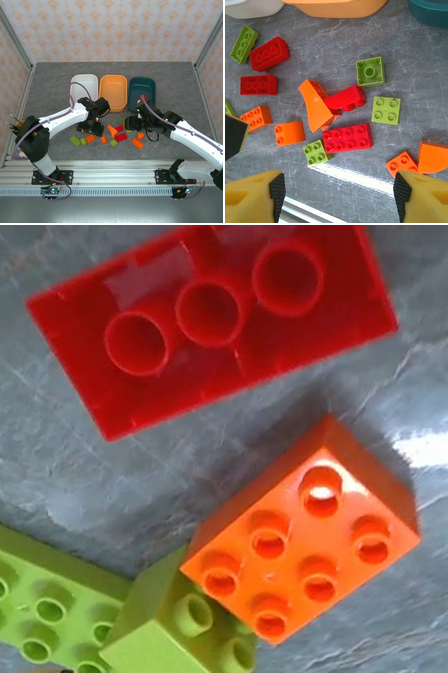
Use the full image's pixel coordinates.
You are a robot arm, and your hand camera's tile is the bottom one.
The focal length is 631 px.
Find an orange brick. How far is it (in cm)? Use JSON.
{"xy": [303, 532], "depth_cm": 14.1}
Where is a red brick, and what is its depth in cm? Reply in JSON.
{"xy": [210, 297], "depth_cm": 12.0}
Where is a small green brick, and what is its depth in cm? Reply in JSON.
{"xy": [181, 641], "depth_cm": 14.3}
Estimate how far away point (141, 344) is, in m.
0.125
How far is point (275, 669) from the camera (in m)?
0.186
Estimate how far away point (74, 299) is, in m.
0.120
